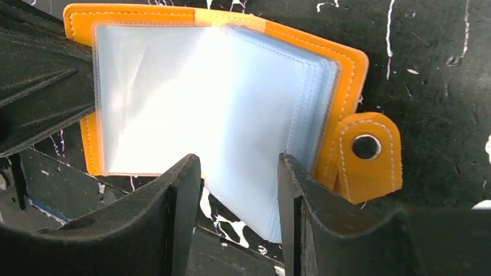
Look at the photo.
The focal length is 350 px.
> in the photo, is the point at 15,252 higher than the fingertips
no
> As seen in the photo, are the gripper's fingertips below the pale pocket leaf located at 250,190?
no
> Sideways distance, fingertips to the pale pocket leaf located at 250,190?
right by 6 mm
